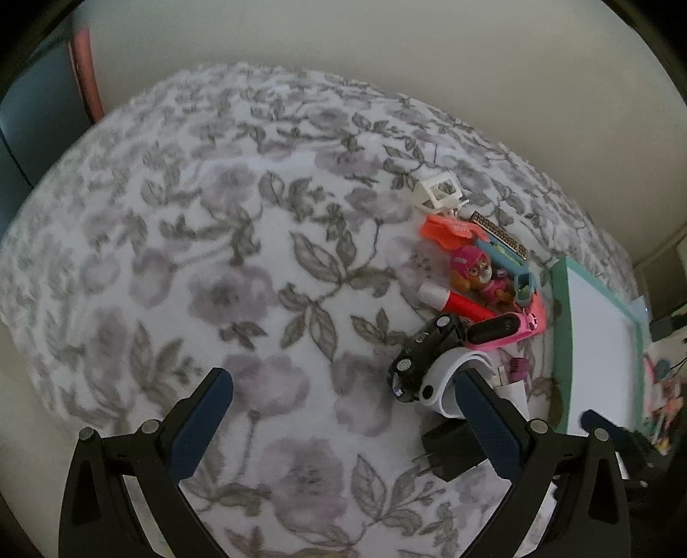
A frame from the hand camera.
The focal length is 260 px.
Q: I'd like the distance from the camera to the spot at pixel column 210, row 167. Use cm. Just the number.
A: 24.8
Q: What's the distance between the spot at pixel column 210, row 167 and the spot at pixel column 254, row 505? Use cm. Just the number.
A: 32.7
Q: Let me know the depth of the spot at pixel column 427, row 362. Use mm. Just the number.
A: 169
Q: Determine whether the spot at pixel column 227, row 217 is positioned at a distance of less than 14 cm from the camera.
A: No.
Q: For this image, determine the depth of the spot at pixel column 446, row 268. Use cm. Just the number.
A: 23.7
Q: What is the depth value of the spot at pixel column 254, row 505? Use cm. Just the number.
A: 13.4
